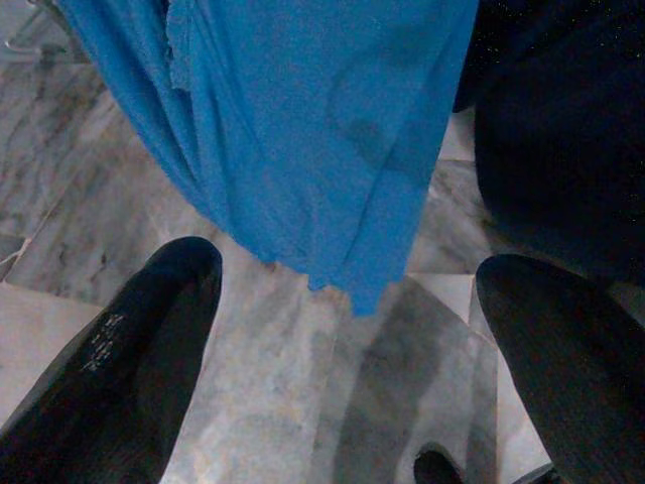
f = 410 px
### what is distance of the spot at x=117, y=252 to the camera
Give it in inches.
30.8

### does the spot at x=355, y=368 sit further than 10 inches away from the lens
Yes

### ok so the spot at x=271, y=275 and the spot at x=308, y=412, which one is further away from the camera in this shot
spot at x=271, y=275

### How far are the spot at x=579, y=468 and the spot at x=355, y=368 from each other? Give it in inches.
25.6

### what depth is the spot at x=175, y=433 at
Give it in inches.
3.1

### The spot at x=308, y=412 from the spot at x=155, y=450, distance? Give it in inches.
25.0

